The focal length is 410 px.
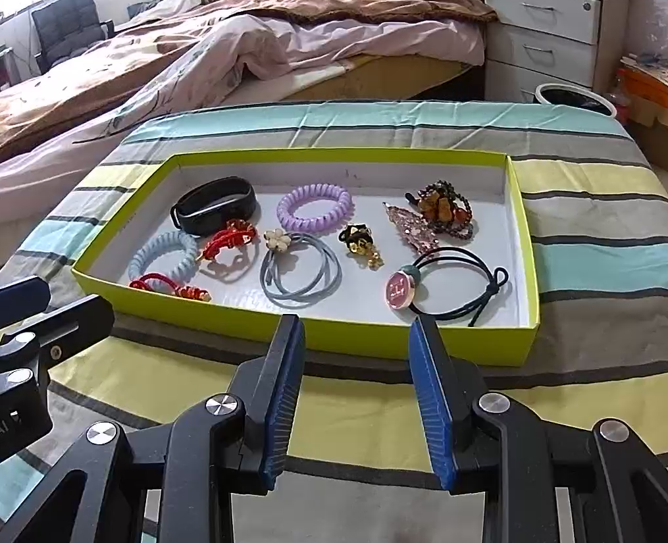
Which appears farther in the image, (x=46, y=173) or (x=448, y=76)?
(x=448, y=76)

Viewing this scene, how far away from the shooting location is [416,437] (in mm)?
171

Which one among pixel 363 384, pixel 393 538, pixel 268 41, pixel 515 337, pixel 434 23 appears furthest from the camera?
pixel 434 23

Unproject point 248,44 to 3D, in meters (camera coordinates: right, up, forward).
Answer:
(-0.188, 0.476, 0.750)

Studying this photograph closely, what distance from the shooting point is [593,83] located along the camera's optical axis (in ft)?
3.045

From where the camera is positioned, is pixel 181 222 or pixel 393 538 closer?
pixel 393 538

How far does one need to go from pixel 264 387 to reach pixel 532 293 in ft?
0.458

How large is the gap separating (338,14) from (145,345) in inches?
40.10

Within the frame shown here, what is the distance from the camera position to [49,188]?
22.88 inches

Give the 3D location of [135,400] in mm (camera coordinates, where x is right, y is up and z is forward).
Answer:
(-111, -75, 200)

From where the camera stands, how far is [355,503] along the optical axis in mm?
153

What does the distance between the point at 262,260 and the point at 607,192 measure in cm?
26.5

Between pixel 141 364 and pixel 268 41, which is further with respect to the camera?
pixel 268 41

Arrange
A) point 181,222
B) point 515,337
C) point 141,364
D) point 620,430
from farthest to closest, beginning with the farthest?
1. point 181,222
2. point 141,364
3. point 515,337
4. point 620,430

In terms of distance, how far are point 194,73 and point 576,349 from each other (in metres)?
0.770

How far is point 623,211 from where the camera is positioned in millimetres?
244

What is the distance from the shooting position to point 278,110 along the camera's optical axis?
42.0 centimetres

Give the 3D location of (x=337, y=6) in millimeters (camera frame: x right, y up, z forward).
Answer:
(2, 726, 948)

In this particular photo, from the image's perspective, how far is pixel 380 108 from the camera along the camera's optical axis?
0.397 m

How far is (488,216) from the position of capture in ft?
0.860

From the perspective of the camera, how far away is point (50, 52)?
1.792m

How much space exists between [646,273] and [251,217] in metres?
0.279
